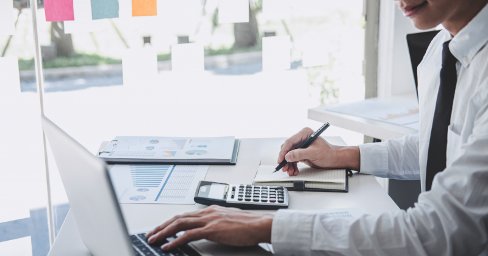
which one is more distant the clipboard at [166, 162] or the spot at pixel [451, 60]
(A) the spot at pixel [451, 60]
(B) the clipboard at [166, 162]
(B) the clipboard at [166, 162]
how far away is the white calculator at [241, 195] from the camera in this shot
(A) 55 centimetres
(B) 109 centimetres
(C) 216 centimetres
(B) 109 centimetres
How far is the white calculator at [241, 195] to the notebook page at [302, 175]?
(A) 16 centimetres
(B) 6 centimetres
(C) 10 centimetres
(A) 16 centimetres
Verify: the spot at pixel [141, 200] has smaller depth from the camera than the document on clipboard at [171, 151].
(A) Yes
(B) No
(A) Yes
